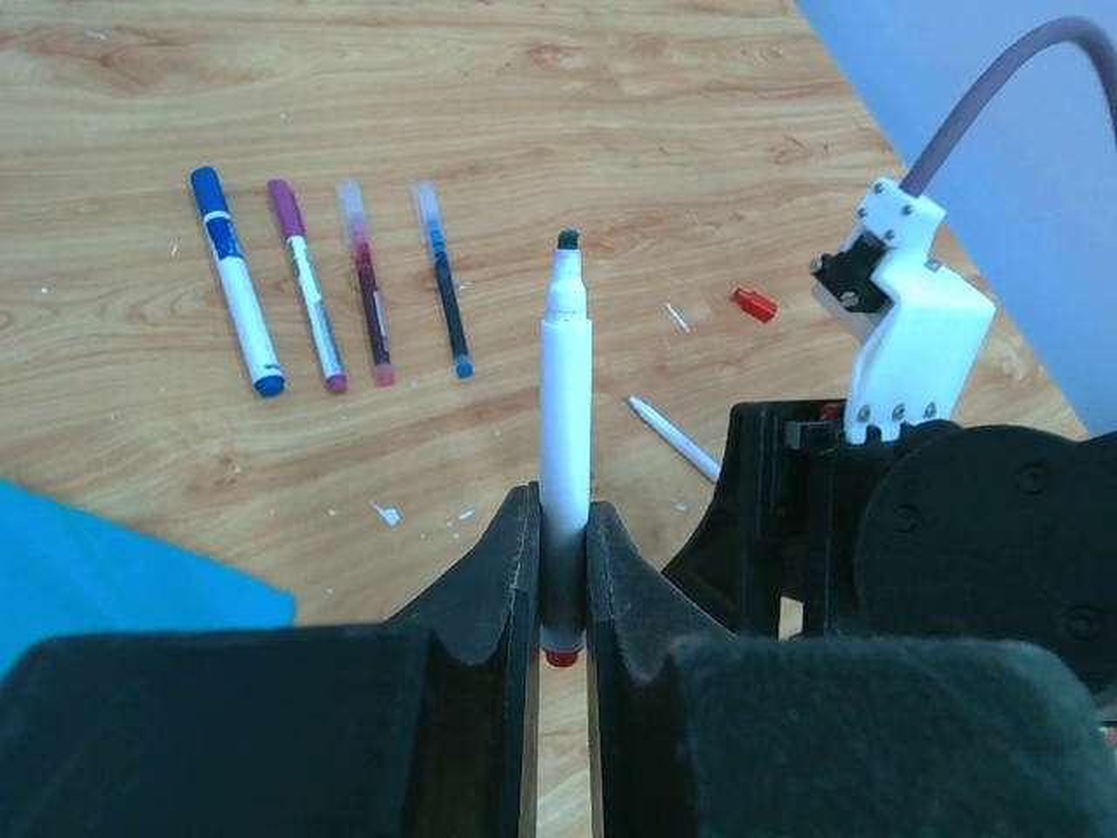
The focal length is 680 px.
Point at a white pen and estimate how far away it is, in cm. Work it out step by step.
Pixel: (568, 330)
Edges: (566, 231), (566, 666)
Apparent size = 666 - 231 = 435 px
Real size ≈ 7.9 cm
Distance from the camera = focal length * real size / apparent size = 680 * 7.9 / 435 = 12.3 cm
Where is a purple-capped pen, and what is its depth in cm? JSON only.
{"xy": [281, 192], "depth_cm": 40.3}
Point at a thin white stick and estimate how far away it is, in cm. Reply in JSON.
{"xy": [646, 411], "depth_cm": 44.1}
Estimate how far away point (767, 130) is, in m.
0.63
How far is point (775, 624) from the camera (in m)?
0.25
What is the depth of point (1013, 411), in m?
0.60
